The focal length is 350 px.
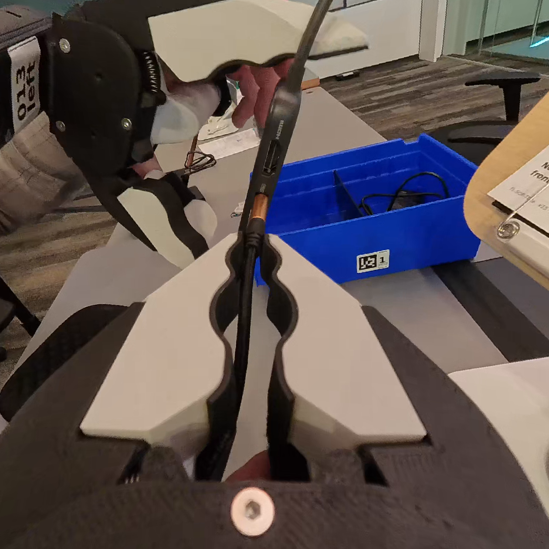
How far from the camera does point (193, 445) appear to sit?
70 mm

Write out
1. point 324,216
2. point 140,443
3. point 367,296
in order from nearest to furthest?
point 140,443
point 367,296
point 324,216

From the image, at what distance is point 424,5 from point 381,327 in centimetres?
566.7

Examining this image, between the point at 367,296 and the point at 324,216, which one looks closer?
the point at 367,296

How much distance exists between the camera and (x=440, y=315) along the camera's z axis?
407 millimetres

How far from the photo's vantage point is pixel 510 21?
423.7 cm

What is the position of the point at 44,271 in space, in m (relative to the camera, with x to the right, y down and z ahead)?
(-1.510, -0.022, 2.173)

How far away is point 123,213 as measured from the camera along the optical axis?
20.7cm

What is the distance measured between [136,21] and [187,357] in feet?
0.51

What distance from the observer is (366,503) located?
0.171 feet

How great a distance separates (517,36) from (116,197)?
5.75m

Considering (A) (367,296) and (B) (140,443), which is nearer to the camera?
(B) (140,443)

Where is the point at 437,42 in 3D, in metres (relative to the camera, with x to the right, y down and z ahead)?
(1.924, -2.793, 4.352)

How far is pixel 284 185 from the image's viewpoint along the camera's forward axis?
0.58 meters

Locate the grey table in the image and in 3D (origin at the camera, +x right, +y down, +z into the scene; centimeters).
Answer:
(398, 306), at (14.3, 3.7, 42.7)

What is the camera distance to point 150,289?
54.4 centimetres

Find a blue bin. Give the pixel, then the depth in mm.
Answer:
(376, 228), 414 mm

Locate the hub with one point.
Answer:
[274,145]

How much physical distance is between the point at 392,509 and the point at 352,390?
0.078 ft

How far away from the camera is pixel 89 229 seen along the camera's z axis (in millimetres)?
2573
